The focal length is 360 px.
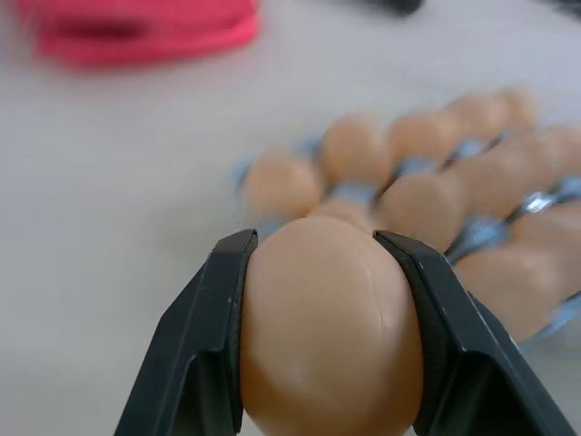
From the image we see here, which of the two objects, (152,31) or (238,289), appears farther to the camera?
(152,31)

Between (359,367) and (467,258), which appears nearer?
(359,367)

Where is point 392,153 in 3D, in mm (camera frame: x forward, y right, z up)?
(183, 52, 34)

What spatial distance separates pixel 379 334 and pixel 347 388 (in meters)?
0.011

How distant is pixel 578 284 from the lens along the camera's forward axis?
160 millimetres

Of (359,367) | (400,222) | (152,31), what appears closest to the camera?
(359,367)

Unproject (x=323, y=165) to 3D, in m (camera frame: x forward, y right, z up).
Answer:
(0.170, 0.016, 0.026)

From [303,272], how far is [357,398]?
2.4 cm

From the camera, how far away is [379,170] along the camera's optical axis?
0.565 feet

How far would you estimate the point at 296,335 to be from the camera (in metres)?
0.065

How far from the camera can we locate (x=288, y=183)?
155 millimetres

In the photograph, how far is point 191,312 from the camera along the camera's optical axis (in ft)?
0.205

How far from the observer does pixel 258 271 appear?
7.4 centimetres

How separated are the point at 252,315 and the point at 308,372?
15mm

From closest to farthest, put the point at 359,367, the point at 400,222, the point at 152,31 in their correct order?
the point at 359,367 → the point at 400,222 → the point at 152,31

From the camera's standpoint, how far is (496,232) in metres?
0.172

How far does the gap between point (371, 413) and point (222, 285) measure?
0.035 m

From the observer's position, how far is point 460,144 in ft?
0.646

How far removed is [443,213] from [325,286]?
10.6cm

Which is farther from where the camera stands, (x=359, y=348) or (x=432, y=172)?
(x=432, y=172)

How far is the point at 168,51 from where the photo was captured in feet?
0.944

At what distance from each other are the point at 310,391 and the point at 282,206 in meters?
0.099

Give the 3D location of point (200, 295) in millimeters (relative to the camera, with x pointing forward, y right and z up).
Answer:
(65, -16, -14)
